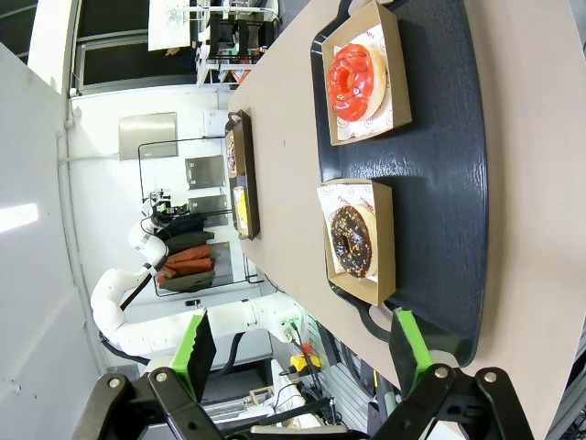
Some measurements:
what depth is the chocolate donut near (352, 240) at
[centimetres]
=> 41.2
Depth reading at the surface at (71, 21)? [centimetres]
=> 315.6
What distance is there between the chocolate donut near (352, 240) and the red donut near (355, 81)? [centimetres]
=> 19.2
Which would the camera see as farther away: the red donut near (355, 81) or the surface at (374, 381)?
=> surface at (374, 381)
What's the distance from my viewpoint to the surface at (397, 21)? [centimetres]
=> 30.2
In terms of distance to the camera, which is greater: the surface at (362, 201) or the surface at (62, 88)?
=> surface at (62, 88)
What is the distance between the surface at (362, 201) and the surface at (227, 37), measured point to point? [centimetres]
=> 315.2
